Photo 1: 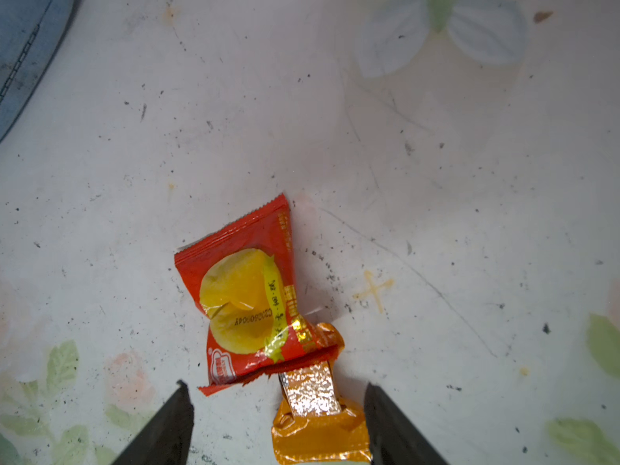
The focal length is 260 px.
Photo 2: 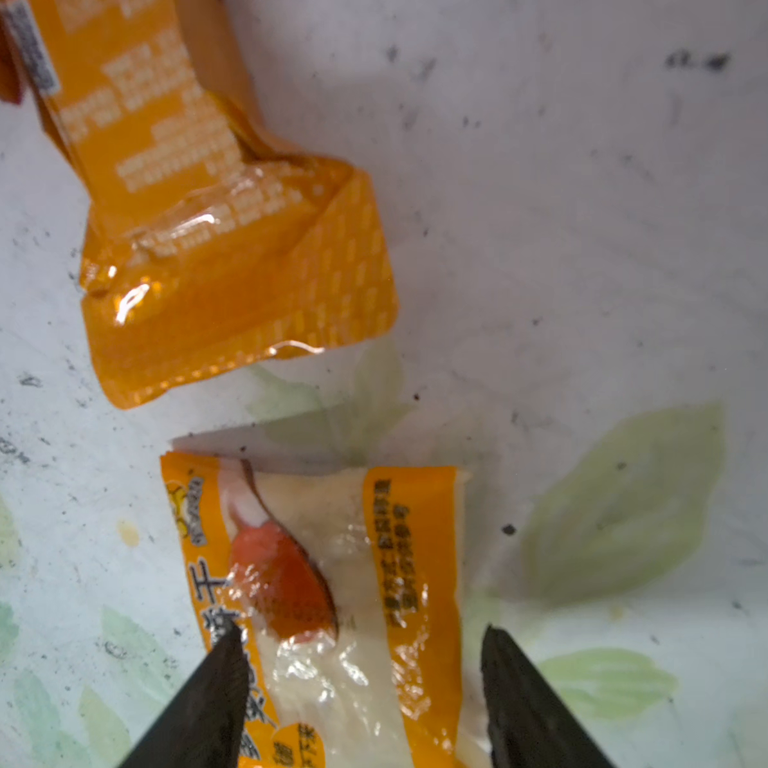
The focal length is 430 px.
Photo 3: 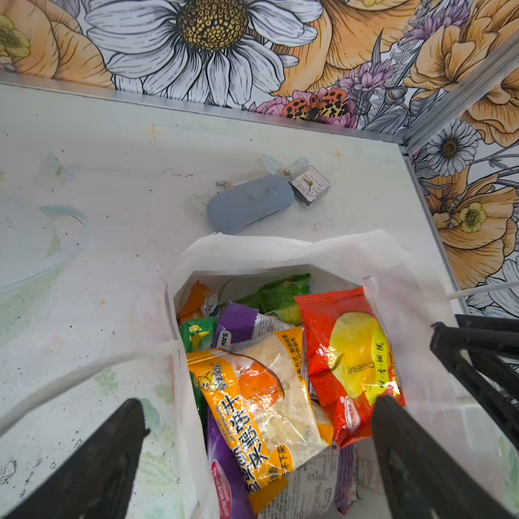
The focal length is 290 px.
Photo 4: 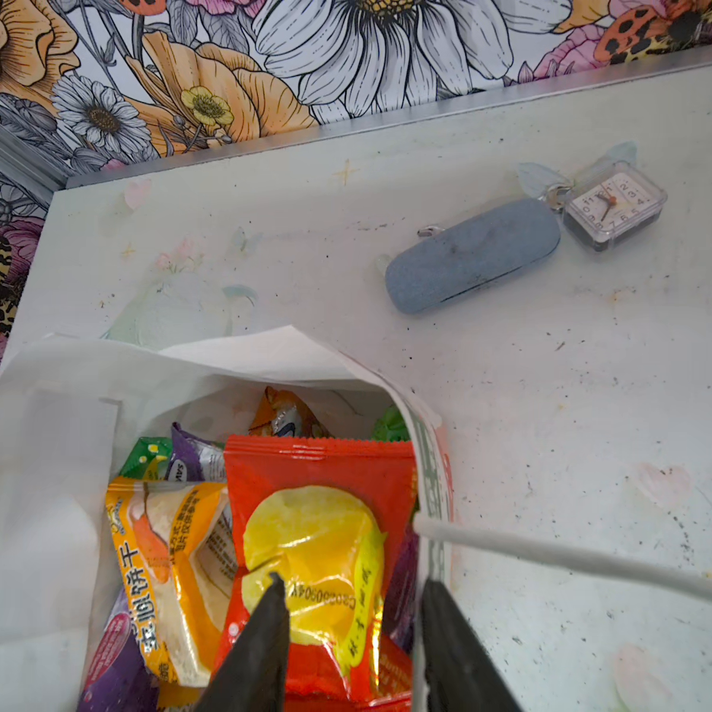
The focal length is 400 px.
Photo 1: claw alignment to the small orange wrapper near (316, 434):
Right: 26 millimetres; down: 87 millimetres.
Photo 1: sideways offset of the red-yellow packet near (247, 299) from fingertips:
Left: 17 millimetres.
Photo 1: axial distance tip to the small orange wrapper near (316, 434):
41 millimetres.
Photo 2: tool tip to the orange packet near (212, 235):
85 millimetres.
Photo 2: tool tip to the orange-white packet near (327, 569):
19 millimetres.
